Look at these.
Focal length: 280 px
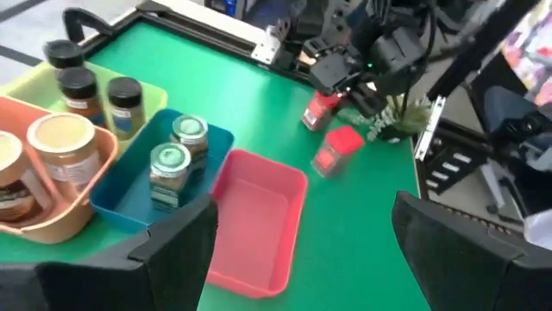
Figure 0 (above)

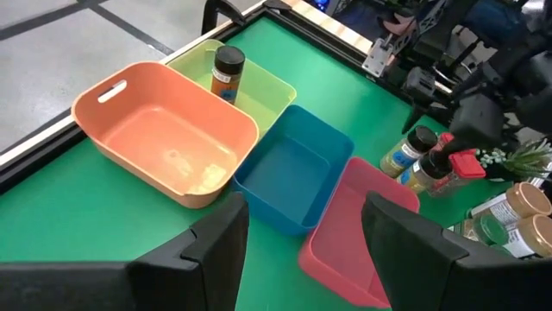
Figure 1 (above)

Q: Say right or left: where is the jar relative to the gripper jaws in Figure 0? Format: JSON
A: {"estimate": "left"}
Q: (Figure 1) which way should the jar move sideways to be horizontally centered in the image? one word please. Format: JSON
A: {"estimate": "left"}
